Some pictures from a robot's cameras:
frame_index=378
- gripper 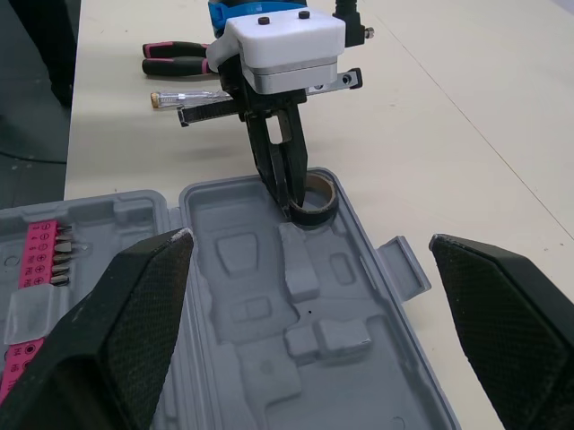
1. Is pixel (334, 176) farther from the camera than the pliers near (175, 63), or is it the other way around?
The pliers near (175, 63).
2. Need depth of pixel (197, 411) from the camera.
166 mm.
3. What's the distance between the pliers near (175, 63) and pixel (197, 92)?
46 mm.
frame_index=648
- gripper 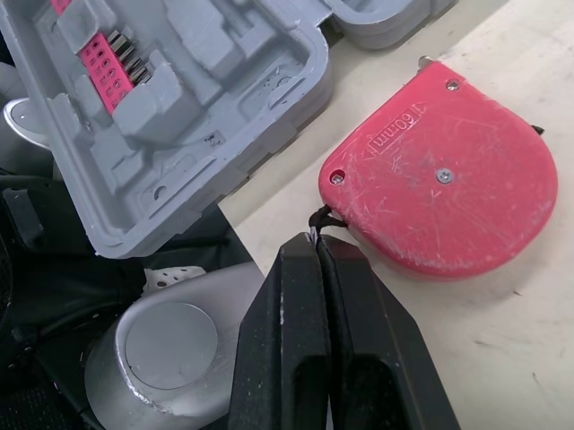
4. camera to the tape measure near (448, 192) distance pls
92 mm.
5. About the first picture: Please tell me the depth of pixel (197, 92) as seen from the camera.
334 mm.
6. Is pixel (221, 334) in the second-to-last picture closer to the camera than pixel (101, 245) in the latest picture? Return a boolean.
False
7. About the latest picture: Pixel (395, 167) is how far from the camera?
97 mm.
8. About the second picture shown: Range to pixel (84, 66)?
175 mm.
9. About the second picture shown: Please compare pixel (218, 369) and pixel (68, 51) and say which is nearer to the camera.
Pixel (68, 51).
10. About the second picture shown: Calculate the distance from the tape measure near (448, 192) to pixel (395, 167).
15 mm.
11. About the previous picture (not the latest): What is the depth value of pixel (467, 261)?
83 mm.
